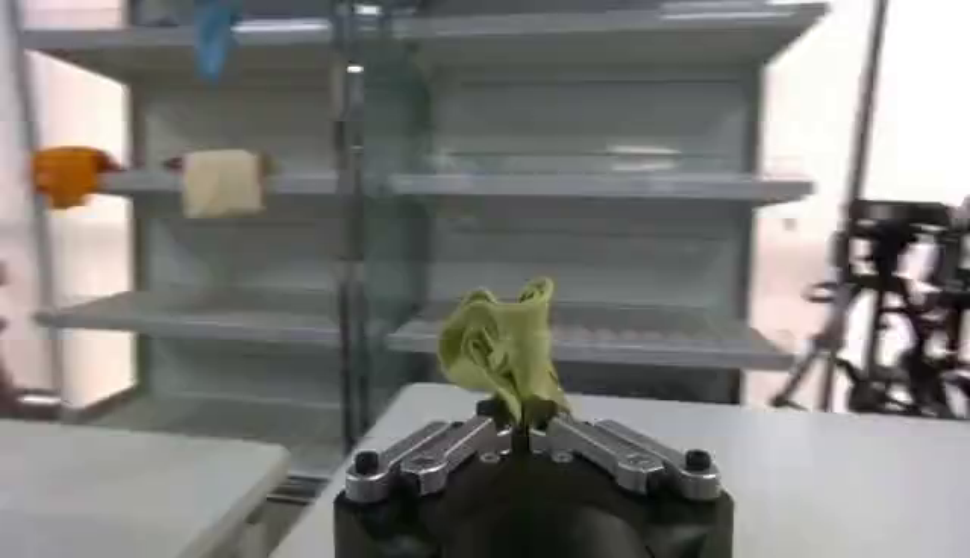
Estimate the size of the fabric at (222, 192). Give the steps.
Physical size ≈ 15.2 cm
Edges: (221, 150), (223, 215)
Apparent size = √((223 - 221)² + (215 - 150)²) = 65 px
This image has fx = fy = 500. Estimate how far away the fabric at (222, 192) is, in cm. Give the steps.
Depth = focal length × physical size / apparent size = 500 × 15.2 / 65 = 116.9 cm
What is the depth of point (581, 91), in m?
1.398
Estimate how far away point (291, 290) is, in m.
1.591
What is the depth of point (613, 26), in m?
1.028
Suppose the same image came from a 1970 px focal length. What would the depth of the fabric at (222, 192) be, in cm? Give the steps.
Depth = focal length × physical size / apparent size = 1970 × 15.2 / 65 = 460.7 cm
